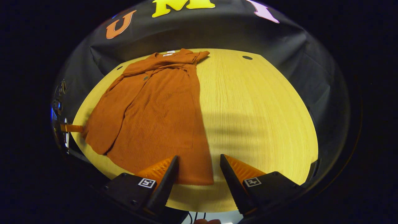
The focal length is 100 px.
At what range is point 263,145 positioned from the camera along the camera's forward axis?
14.9cm

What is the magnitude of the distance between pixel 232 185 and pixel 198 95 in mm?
206

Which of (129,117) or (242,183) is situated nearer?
(242,183)

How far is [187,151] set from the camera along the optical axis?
153mm

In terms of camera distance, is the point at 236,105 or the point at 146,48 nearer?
the point at 236,105

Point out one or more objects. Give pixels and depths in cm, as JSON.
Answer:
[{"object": "collar", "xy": [156, 55], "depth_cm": 43.2}]

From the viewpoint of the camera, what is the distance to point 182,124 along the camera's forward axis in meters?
0.182

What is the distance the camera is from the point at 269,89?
0.794 ft

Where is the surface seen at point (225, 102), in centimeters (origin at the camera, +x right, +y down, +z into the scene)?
(5.7, -3.0, 21.4)

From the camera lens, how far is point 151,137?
16.6 cm

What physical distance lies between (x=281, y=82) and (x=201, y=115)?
352mm

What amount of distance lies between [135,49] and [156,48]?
18.2cm

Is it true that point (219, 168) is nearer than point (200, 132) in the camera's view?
Yes

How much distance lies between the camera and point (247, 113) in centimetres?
19.4

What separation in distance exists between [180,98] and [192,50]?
0.467 metres

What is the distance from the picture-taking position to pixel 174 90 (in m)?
0.241

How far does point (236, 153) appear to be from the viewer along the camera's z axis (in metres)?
0.147

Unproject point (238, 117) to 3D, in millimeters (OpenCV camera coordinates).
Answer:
(79, 8, 189)
